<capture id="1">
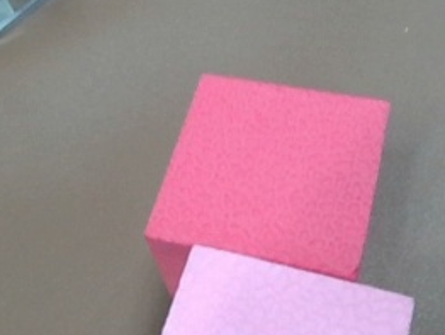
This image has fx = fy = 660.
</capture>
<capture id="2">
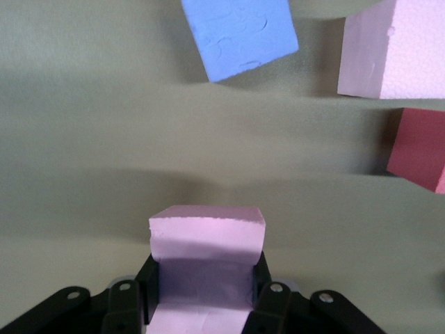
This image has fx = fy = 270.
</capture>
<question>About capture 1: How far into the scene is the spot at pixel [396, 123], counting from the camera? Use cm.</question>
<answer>26</answer>
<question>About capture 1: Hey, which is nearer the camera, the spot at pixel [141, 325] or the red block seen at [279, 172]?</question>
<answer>red block seen at [279, 172]</answer>
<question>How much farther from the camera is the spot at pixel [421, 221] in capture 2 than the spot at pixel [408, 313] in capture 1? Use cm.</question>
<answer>11</answer>
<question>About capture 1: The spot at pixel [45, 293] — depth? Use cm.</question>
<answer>24</answer>
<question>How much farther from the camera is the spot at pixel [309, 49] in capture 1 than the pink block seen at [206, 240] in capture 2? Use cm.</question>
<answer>16</answer>
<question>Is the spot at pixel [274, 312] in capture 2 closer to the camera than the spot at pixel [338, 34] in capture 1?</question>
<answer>Yes</answer>
